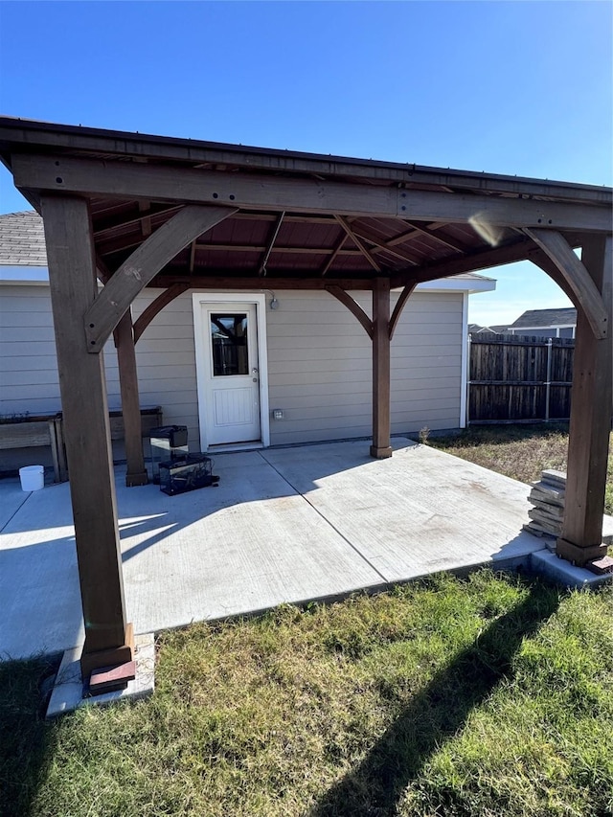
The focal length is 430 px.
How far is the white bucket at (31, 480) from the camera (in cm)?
471.9
